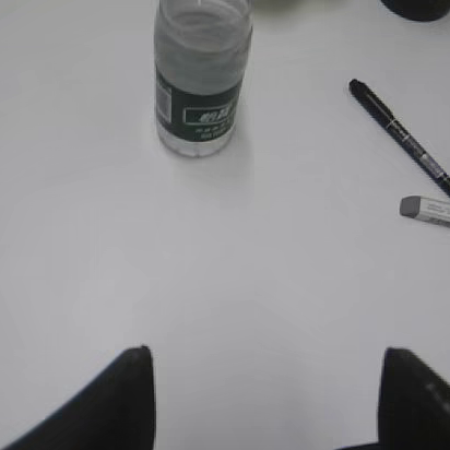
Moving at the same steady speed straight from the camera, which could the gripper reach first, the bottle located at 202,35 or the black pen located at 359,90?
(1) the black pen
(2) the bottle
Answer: 2
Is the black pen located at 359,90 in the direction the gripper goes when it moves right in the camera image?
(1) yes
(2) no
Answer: 1
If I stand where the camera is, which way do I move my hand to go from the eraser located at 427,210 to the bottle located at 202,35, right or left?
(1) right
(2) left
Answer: 2
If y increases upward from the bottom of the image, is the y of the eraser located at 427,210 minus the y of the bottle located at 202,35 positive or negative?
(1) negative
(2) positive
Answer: 1
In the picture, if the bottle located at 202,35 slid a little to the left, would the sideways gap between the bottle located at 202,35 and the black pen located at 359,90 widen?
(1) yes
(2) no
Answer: 1
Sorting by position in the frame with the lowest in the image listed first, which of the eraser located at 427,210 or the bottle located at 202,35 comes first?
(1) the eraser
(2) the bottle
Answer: 1
